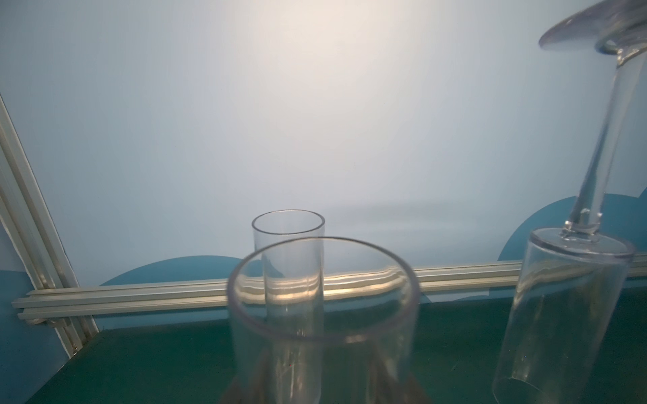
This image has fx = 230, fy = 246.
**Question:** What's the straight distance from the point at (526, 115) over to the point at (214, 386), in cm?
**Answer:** 50

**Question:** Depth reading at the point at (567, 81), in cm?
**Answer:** 34

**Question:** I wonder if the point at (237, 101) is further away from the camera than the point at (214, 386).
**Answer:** yes

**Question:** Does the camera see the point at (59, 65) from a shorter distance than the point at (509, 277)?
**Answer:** yes

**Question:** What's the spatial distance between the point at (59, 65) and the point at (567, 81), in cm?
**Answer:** 70

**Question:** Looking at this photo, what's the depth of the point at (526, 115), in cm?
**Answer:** 35

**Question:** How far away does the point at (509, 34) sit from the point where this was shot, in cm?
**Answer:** 31

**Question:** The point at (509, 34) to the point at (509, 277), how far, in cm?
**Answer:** 34

